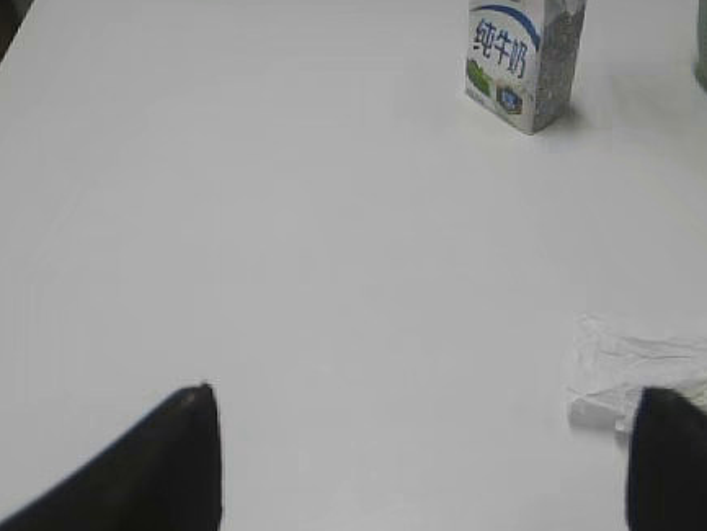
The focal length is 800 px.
**Question:** In this picture, how far from the camera is the point at (639, 172) (centimetres)?
**Answer:** 48.6

**Question:** What's the distance between the point at (237, 121) and the point at (240, 494) (centimetres)?
**Answer:** 26.8

**Question:** How far is the point at (188, 224) located from the point at (444, 201) (centimetres)?
**Answer:** 15.5

**Question:** Out of the point at (444, 201) and the point at (240, 494), which one is the farther away?
**Answer:** point at (444, 201)

**Question:** How much distance separates the camera from the point at (188, 224) (centimetres)?
**Answer:** 49.0

**Question:** How far off is the point at (315, 463) from whoever took this picture (centimetres)?
**Answer:** 38.2

**Question:** Estimate depth: the point at (464, 428). Answer in centimetres.
**Answer:** 38.5

